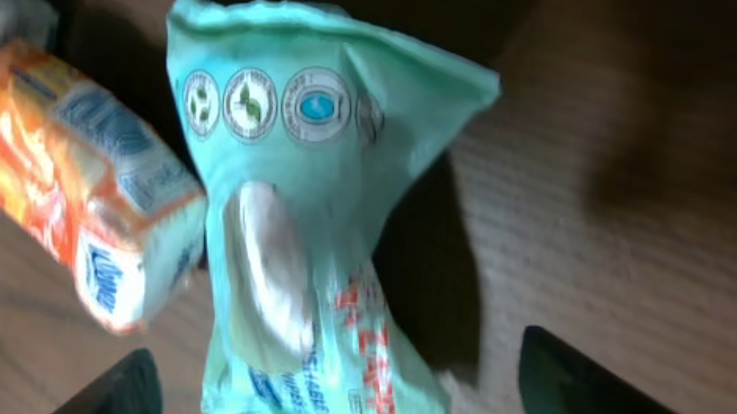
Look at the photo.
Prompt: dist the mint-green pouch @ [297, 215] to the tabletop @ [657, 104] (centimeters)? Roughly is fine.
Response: 8cm

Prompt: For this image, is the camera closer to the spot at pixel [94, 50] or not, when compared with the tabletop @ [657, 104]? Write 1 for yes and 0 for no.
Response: 0

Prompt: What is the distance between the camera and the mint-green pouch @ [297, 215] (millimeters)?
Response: 101mm

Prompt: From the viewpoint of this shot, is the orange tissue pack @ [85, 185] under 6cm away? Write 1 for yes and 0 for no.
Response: 0

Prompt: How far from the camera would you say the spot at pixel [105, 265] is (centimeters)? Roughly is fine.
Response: 12cm

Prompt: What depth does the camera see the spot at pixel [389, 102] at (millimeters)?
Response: 98mm

